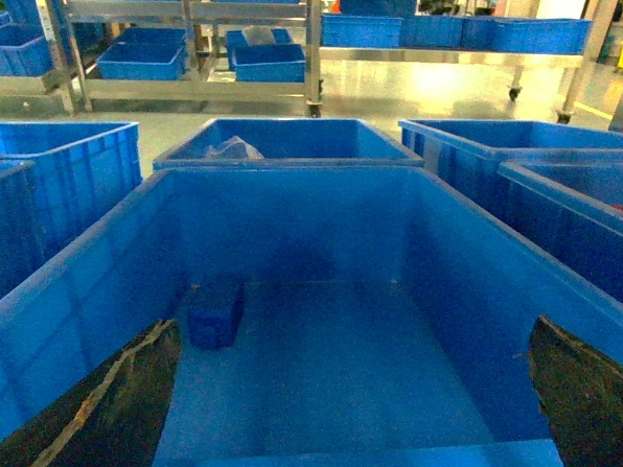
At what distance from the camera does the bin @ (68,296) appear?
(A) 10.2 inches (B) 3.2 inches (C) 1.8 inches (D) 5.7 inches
A
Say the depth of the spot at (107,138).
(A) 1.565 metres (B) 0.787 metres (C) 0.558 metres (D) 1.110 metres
B
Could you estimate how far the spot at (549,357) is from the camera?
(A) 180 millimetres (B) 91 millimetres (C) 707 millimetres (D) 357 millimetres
B
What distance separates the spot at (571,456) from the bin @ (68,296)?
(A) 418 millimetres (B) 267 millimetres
B
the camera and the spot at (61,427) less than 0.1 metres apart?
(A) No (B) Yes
B
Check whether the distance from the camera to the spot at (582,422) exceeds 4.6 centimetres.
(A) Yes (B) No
A
